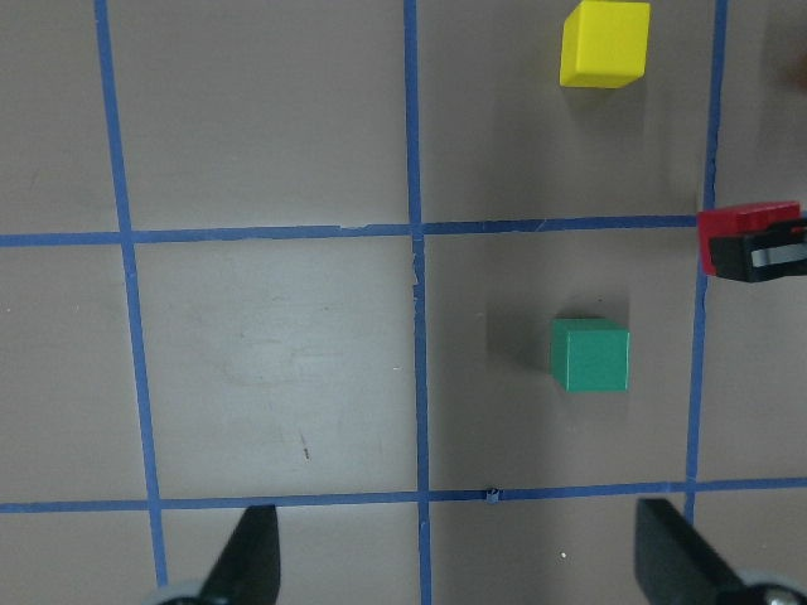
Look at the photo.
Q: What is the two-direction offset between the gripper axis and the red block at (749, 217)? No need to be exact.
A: 22 cm to the right, then 9 cm up
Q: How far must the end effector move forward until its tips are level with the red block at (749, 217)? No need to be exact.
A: 25 cm
